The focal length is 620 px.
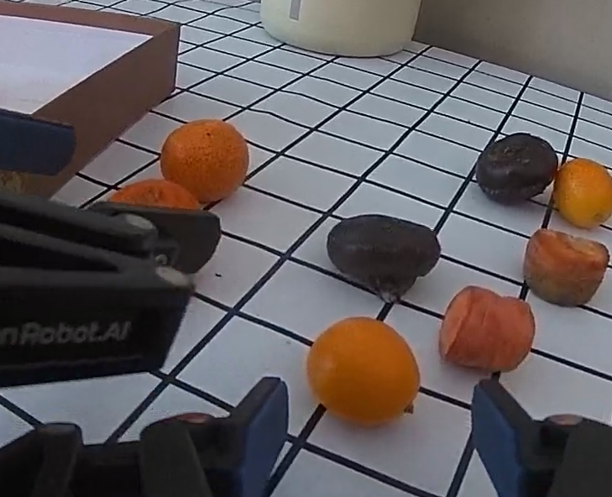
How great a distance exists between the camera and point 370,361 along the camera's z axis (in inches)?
6.97

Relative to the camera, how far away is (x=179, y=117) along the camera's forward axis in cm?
36.0

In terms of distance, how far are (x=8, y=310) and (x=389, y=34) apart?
44.6 centimetres

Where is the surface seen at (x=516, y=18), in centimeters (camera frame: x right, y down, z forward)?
(19.0, -21.3, 52.5)

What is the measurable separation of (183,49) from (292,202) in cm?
23.0

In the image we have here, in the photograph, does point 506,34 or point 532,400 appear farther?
point 506,34

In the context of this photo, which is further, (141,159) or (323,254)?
(141,159)

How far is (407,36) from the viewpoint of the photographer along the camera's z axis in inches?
19.53

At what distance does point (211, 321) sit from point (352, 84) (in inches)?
10.38

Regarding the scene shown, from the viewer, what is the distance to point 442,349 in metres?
0.21

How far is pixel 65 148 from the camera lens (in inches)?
7.56

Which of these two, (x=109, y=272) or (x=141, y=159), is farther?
(x=141, y=159)

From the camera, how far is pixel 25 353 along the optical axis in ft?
0.30

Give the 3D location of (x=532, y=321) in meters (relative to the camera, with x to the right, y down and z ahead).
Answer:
(0.076, 0.025, 0.200)

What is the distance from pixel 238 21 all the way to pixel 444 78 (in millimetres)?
196

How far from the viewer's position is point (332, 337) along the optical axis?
18.4 cm

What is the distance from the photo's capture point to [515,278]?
0.26 metres

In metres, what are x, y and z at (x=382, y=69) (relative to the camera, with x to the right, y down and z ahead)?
(0.057, -0.139, 0.467)

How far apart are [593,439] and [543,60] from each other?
0.52 metres

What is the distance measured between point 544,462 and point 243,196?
0.22 meters

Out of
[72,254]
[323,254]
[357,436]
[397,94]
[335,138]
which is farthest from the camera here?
[397,94]

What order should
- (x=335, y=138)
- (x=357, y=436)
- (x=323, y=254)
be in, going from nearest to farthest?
(x=357, y=436) < (x=323, y=254) < (x=335, y=138)

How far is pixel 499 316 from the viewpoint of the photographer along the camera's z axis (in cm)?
19.9
